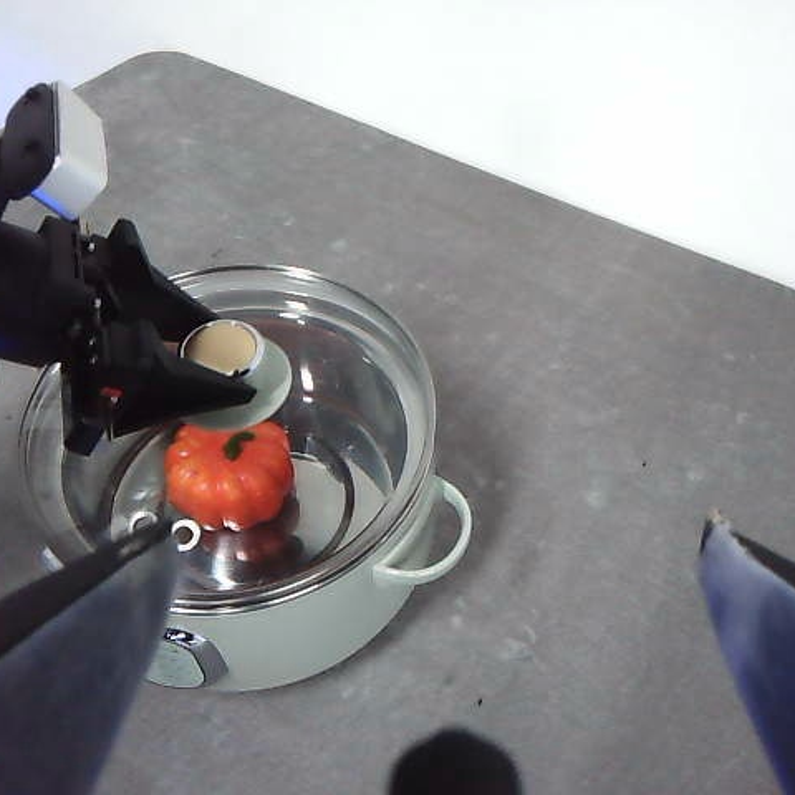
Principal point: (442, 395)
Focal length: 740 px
### Vector, fingertips to the pumpkin, camera axes x right, y down, z forward, m.
(-0.132, 0.026, 0.327)

